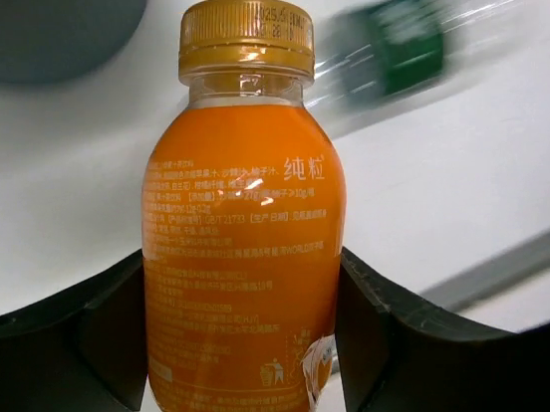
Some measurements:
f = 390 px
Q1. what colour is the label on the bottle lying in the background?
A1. The label on the background bottle is green.

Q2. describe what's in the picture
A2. A bottle with a printed wrap and a ridged cap sits between two black gripper fingers, with another bottle lying blurred on a pale surface behind it.

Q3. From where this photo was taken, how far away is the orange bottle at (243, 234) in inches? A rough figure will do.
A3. 4

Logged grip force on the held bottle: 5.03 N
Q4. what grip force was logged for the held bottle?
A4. The logged grip force on the held bottle is 5.03 N.

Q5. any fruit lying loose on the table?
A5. No, none in view.

